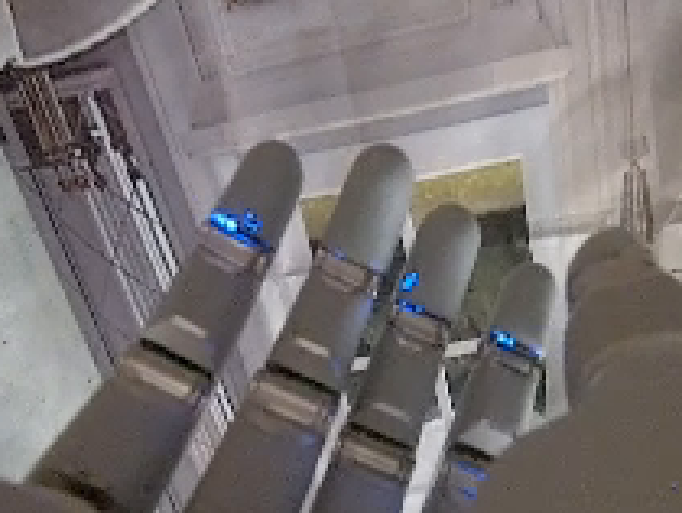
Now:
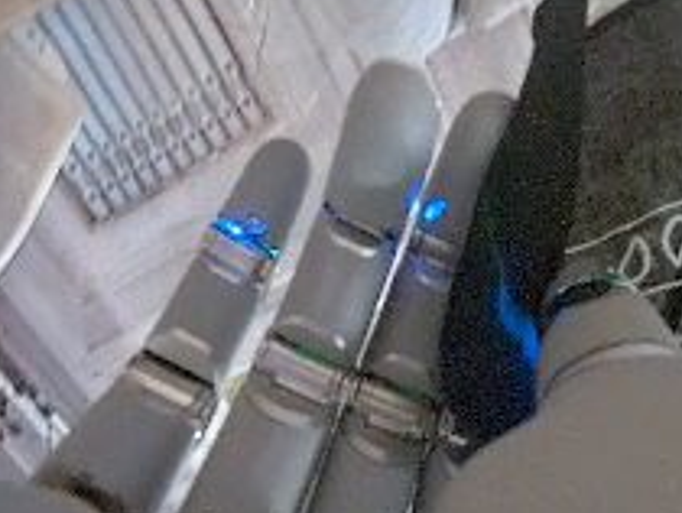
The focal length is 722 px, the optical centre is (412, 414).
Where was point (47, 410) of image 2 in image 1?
[135, 174]
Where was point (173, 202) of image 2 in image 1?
[312, 8]
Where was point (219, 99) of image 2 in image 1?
out of view
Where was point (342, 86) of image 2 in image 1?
out of view
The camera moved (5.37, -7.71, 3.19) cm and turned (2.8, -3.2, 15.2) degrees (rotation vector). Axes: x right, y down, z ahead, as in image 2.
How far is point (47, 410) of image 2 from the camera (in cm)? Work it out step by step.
Match in image 1: (135, 174)
Lens distortion: small, but non-square pixels can throw off triangulation
Depth ≈ 50.1 cm
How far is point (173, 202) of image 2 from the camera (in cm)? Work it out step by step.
Match in image 1: (312, 8)
Lens distortion: small, but non-square pixels can throw off triangulation
Depth ≈ 44.7 cm
